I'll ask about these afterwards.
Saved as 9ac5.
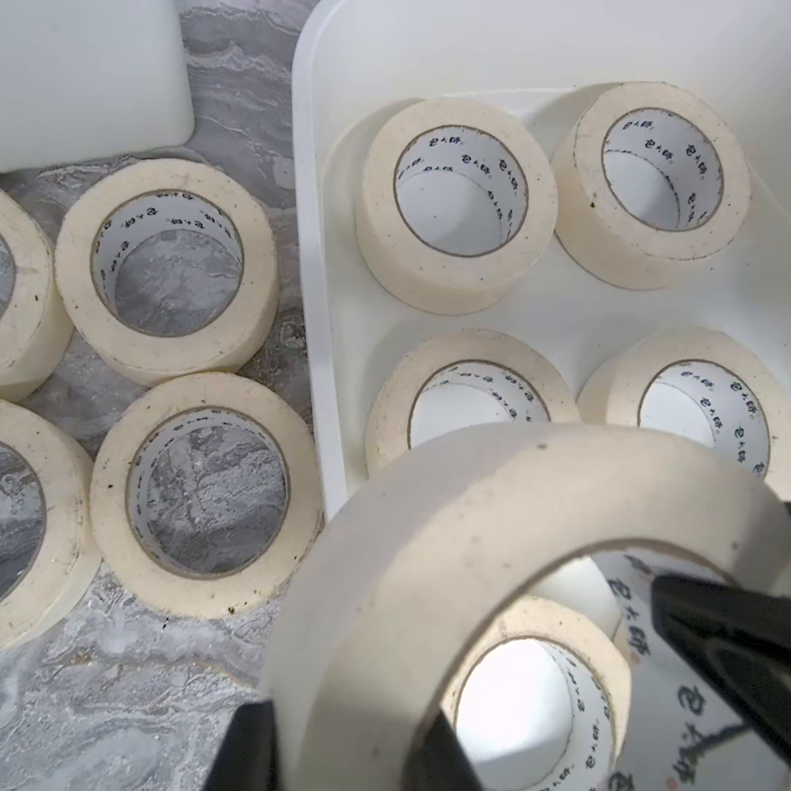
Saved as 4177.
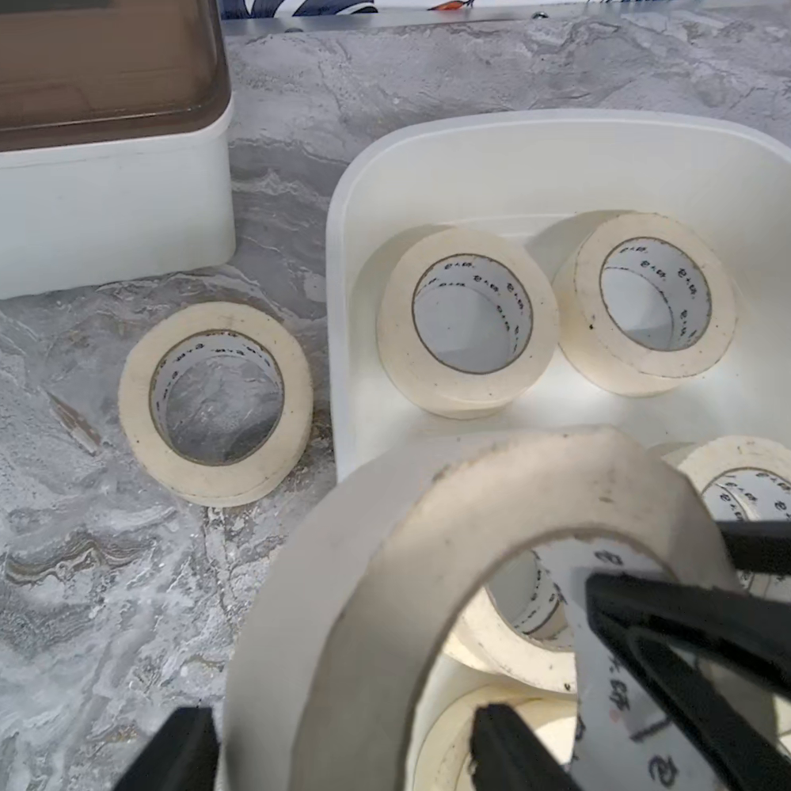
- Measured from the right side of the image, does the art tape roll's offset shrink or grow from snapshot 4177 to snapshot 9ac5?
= shrink
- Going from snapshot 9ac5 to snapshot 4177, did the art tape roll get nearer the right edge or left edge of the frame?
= left edge
